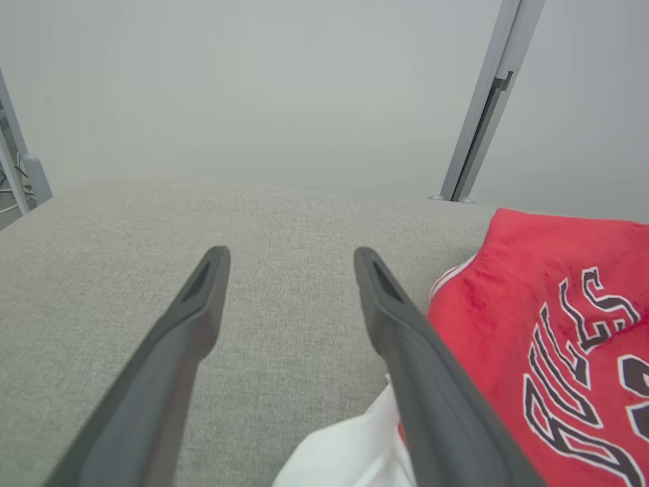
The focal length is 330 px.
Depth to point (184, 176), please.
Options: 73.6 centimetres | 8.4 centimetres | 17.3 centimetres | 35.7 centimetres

73.6 centimetres

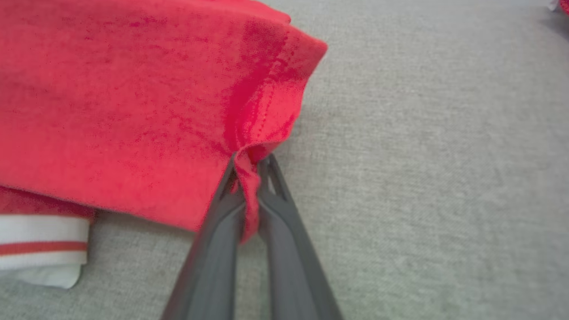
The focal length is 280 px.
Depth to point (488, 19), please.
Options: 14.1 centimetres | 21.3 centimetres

21.3 centimetres

